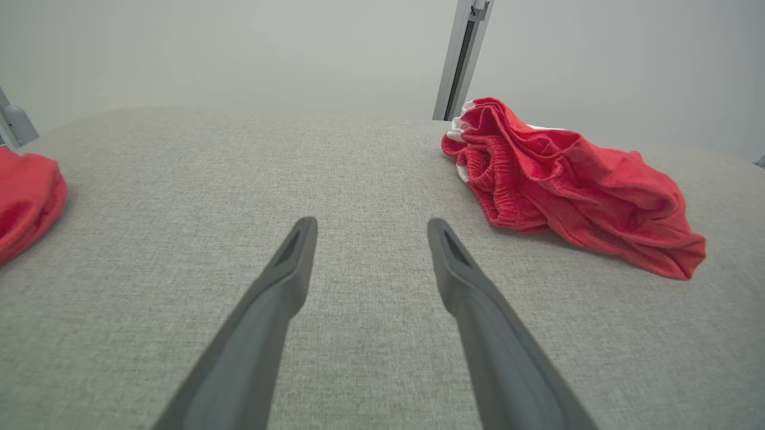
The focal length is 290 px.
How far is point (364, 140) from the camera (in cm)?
32.0
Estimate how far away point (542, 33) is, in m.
0.617
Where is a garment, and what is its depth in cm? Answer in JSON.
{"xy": [568, 184], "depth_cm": 18.4}
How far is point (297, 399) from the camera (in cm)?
12.8
